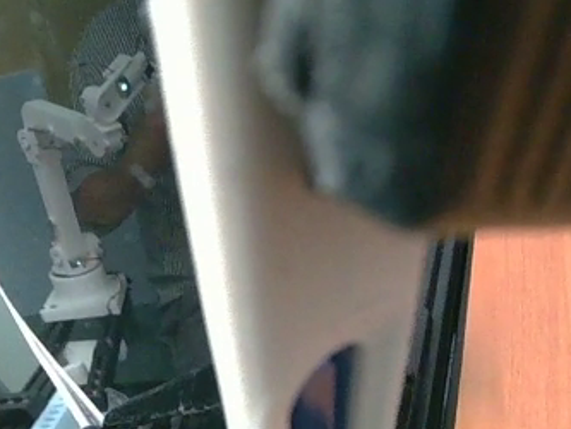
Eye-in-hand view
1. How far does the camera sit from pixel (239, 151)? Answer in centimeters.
4.3 centimeters.
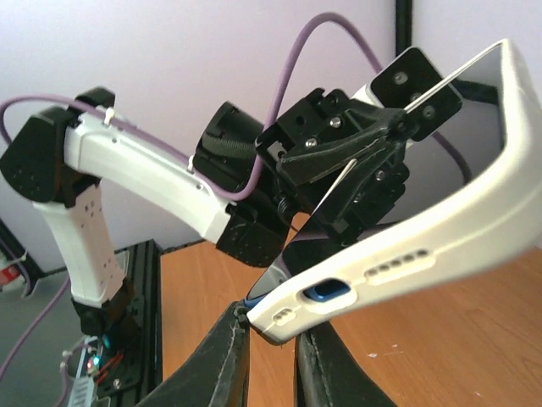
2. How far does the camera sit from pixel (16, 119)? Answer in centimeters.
65.2 centimeters.
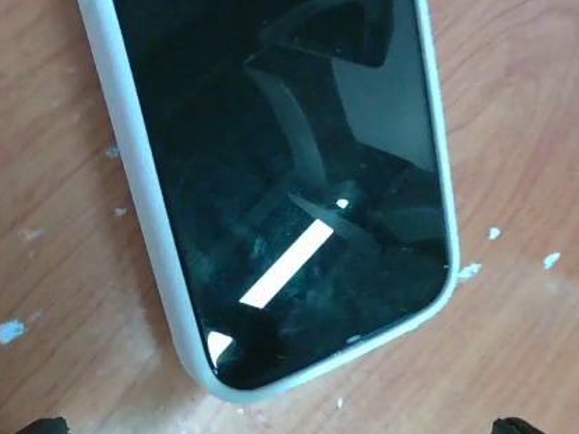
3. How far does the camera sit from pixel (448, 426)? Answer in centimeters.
16.3 centimeters.
